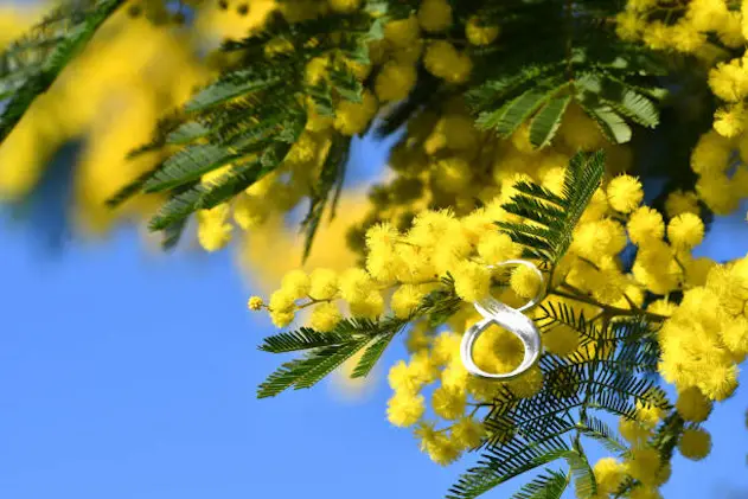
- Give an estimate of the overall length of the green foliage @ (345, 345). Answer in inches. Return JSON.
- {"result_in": 1.8}
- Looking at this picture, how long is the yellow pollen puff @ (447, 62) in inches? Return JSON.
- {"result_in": 0.5}
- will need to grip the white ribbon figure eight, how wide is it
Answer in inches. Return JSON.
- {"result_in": 0.6}
